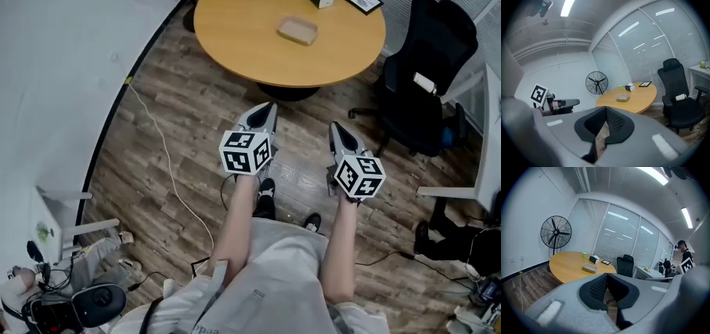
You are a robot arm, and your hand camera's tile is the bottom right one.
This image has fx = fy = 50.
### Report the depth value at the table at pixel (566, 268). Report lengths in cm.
Around 40.1 cm.

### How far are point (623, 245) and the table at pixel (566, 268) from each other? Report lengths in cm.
Around 131.2 cm.

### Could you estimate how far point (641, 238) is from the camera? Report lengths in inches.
Around 53.2 in.

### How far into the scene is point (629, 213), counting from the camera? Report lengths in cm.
Around 123.9 cm.

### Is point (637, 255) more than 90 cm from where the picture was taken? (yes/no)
Yes.

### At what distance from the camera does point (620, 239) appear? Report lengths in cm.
Around 131.5 cm.

